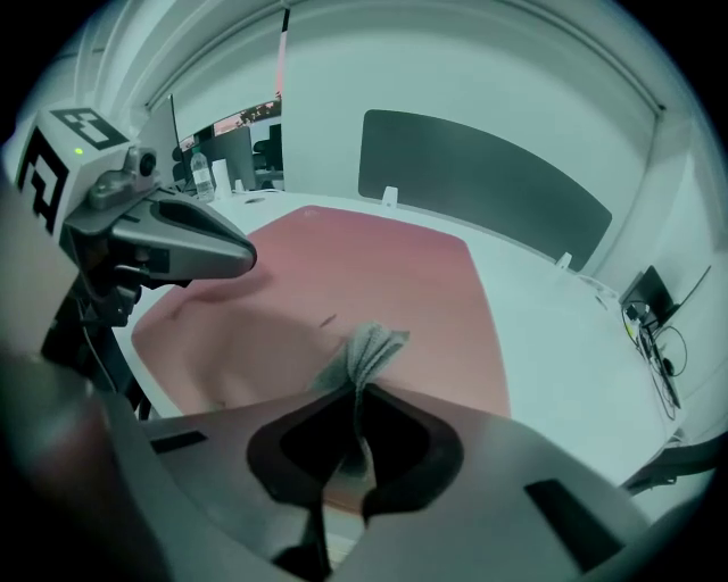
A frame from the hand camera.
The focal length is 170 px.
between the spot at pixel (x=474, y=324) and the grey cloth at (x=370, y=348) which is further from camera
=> the spot at pixel (x=474, y=324)
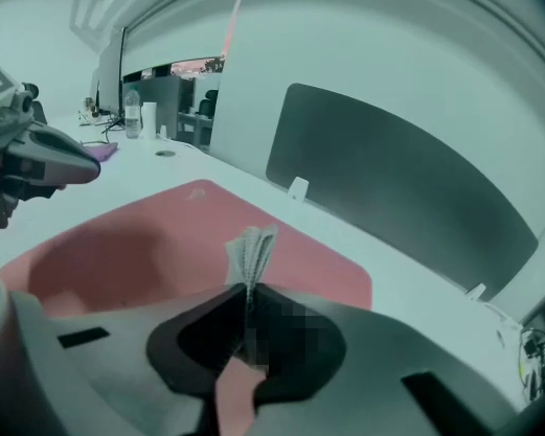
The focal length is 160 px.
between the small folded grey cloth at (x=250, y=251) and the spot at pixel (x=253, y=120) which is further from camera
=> the spot at pixel (x=253, y=120)
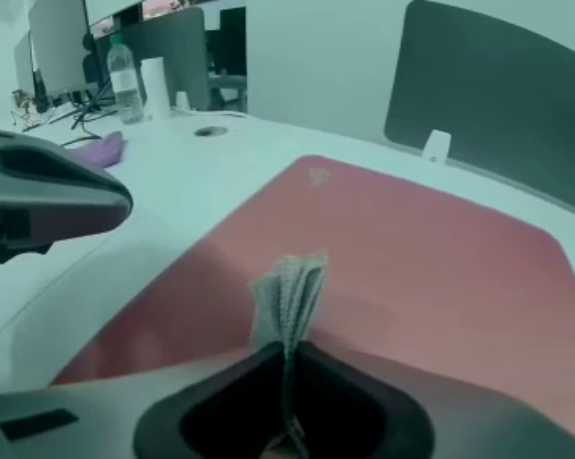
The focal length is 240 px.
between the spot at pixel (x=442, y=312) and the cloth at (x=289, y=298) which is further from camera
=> the spot at pixel (x=442, y=312)
